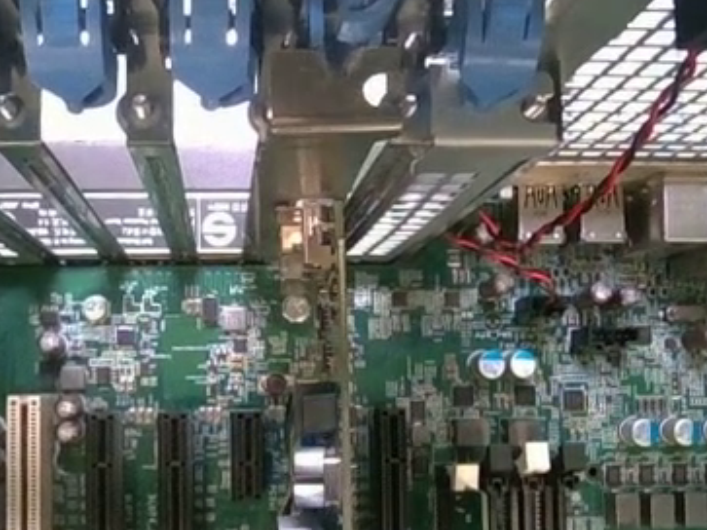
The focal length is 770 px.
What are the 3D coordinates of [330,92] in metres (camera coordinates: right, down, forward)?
(-0.004, -0.026, 0.122)

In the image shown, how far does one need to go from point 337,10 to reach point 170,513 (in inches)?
5.75

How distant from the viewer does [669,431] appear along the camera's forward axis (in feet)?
0.763

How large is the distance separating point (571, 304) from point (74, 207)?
149 millimetres

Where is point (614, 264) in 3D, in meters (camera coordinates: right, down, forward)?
(0.077, 0.000, 0.242)

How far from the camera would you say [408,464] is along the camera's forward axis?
0.732ft

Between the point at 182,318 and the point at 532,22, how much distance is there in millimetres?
140

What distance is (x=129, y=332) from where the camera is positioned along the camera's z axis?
217 mm

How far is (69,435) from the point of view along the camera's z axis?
20.1 centimetres

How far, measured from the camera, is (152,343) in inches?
8.57

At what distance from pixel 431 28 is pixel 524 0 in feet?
0.052

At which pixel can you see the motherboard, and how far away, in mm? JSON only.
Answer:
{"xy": [158, 341], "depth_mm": 218}

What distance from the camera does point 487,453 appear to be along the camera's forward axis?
21.3cm

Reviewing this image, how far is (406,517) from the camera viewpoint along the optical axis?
217mm

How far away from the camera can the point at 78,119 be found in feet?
0.380

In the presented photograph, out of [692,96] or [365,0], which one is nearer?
[365,0]

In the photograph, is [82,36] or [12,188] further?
[12,188]

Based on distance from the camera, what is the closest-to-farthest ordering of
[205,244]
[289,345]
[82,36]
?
[82,36] → [205,244] → [289,345]
